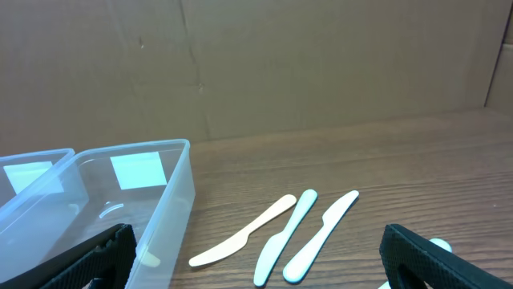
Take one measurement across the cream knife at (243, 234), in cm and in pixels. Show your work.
Physical size ≈ 16.5 cm
Edge pixels: (197, 266), (296, 199)
Size in pixels = √((296 − 197)² + (266 − 199)²) = 120 px
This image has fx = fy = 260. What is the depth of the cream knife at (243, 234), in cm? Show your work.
Distance = focal length × physical size / size in pixels = 260 × 16.5 / 120 = 35.8 cm
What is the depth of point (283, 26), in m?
0.532
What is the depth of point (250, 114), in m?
0.615
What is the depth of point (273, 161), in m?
0.510
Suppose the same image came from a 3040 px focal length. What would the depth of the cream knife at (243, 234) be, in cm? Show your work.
Distance = focal length × physical size / size in pixels = 3040 × 16.5 / 120 = 418.0 cm
